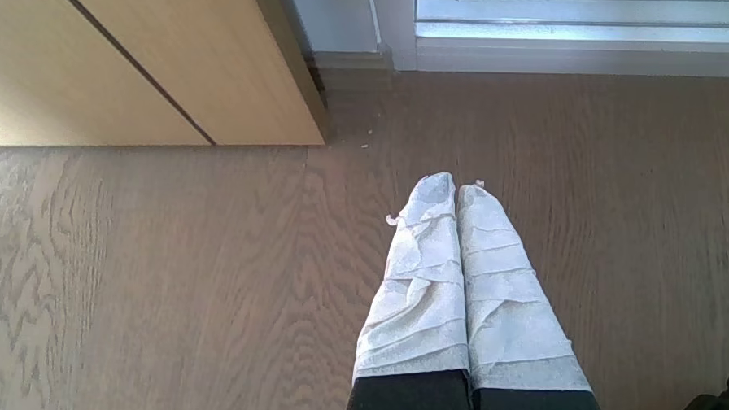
Which is nearest the camera out of the spot at pixel 224,9 and the spot at pixel 604,79? Format: JSON

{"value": "spot at pixel 224,9"}

Does the spot at pixel 267,255 fall at a range of less than 40cm from the camera? Format: JSON

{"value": false}

If I drew a straight line from the spot at pixel 588,87 to the spot at pixel 148,338, how long would it be, in cm? Format: JSON

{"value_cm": 68}

Depth to the spot at pixel 148,338, please. In cm, please. Format: JSON

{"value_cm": 69}

Say the depth of the spot at pixel 551,7. In cm, please. Format: JSON

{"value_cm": 70}

Let me know whether the spot at pixel 588,87 is farther from the camera than 100cm. Format: JSON

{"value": false}

Checking: how far is the spot at pixel 551,7 from the spot at pixel 604,79, in cm? Format: JSON

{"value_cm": 13}

The spot at pixel 472,8 — depth, in cm? Format: JSON

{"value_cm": 71}

